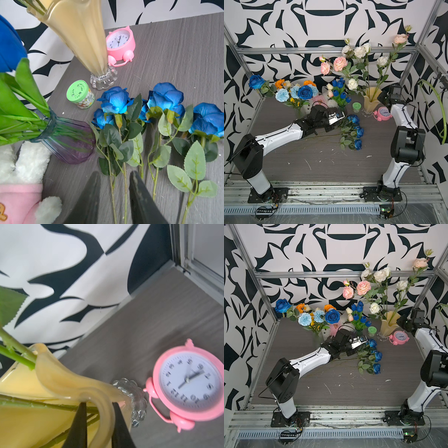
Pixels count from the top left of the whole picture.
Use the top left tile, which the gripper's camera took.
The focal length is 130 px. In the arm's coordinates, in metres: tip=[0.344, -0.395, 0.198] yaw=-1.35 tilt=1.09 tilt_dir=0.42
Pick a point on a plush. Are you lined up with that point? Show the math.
Plush: at (7, 166)
Going straight down, the gripper lands at: (148, 188)
Offset right in the image ~ -0.295 m
Offset up in the image ~ 0.042 m
Image right, in the arm's axes = (cos(yaw), sin(yaw)) = (cos(-1.35), sin(-1.35)) = (0.219, -0.976)
Image up, in the arm's axes = (-sin(yaw), cos(yaw)) = (0.976, 0.219)
Move = offset right * image right + offset up * image up = -0.295 * (0.219, -0.976) + 0.042 * (0.976, 0.219) = (-0.024, 0.297) m
Goal = tip + move = (0.344, -0.395) + (-0.024, 0.297) = (0.320, -0.098) m
Length of the move = sqrt((-0.024)**2 + 0.297**2) = 0.298 m
Lined up (within 0.02 m)? 0.298 >= 0.02, so no
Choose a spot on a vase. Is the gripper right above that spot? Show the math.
Vase: at (81, 38)
Going straight down, the gripper lands at: (148, 188)
Offset right in the image ~ -0.074 m
Offset up in the image ~ 0.248 m
Image right, in the arm's axes = (cos(yaw), sin(yaw)) = (cos(-1.35), sin(-1.35)) = (0.219, -0.976)
Image up, in the arm's axes = (-sin(yaw), cos(yaw)) = (0.976, 0.219)
Move = offset right * image right + offset up * image up = -0.074 * (0.219, -0.976) + 0.248 * (0.976, 0.219) = (0.226, 0.127) m
Goal = tip + move = (0.344, -0.395) + (0.226, 0.127) = (0.570, -0.268) m
Length of the move = sqrt(0.226**2 + 0.127**2) = 0.259 m
Lined up (within 0.02 m)? 0.259 >= 0.02, so no
